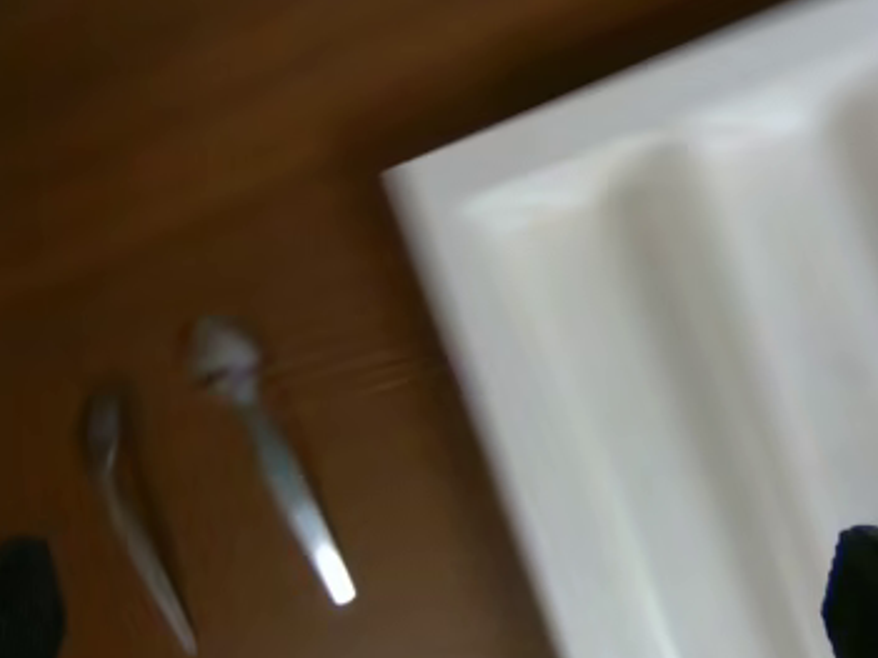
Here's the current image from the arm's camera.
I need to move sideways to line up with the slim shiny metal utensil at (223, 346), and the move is 10.1 centimeters to the left.
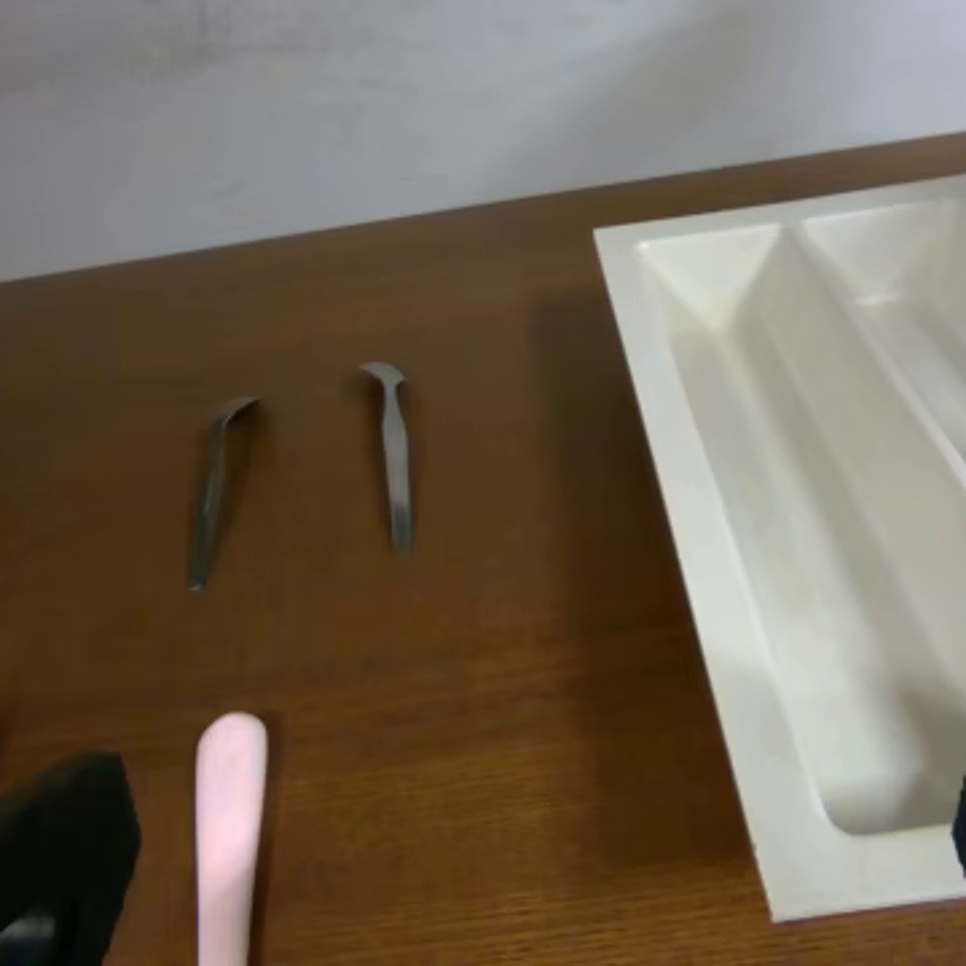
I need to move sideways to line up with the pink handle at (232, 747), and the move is 10.1 centimeters to the left.
